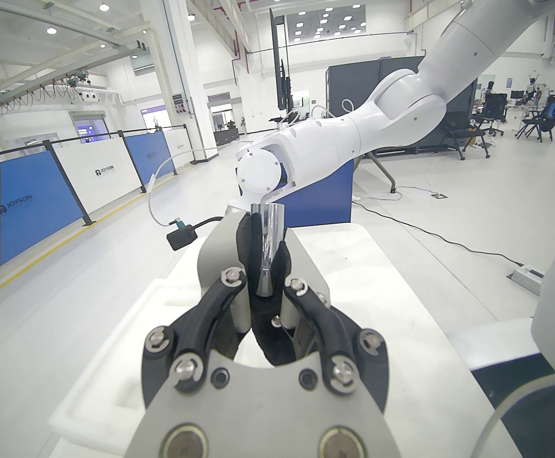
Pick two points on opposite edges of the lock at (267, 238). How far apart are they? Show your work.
Physical size ~ 4.9 cm
Edge pixels: (267, 203), (269, 295)
Size in the image = sqrt((269 - 267)**2 + (295 - 203)**2) = 92 px
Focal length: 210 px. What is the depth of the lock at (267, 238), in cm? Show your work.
Depth = focal length * physical size / size in the image = 210 * 4.9 / 92 = 11.2 cm
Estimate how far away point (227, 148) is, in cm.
744.8
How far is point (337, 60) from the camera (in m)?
5.842
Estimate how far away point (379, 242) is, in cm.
162.5
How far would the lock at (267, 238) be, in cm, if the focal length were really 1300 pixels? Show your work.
Depth = focal length * physical size / size in the image = 1300 * 4.9 / 92 = 69.2 cm
